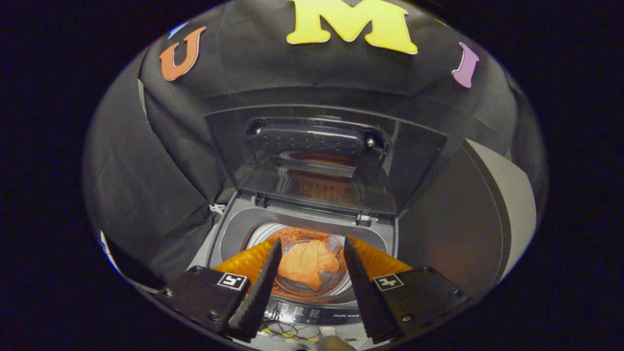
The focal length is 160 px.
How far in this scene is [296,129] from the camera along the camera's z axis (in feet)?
0.606

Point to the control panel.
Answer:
[317,314]

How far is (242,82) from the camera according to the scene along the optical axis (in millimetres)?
382

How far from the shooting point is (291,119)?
18.7 cm

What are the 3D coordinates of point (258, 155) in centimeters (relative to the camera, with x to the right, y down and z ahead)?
(-9.1, -3.9, 23.5)

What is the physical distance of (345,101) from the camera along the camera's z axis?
1.418ft

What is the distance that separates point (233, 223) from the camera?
0.973ft

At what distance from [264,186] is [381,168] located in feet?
0.706

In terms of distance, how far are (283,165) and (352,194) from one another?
0.423 feet

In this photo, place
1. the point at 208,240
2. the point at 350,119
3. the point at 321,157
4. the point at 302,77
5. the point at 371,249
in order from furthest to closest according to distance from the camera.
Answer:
the point at 208,240 → the point at 302,77 → the point at 321,157 → the point at 350,119 → the point at 371,249

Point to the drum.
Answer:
(292, 239)

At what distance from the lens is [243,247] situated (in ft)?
0.998

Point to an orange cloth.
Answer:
[307,265]

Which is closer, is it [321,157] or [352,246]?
[352,246]

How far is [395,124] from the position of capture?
161mm

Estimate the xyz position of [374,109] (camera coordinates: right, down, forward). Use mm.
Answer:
(190, -251, 444)

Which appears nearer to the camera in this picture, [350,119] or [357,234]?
[350,119]

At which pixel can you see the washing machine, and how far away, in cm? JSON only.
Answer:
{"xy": [312, 229], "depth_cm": 31.5}

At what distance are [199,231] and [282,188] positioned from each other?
1.185 meters

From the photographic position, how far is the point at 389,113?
1.458ft

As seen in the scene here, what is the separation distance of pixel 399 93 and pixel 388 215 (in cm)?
41.9
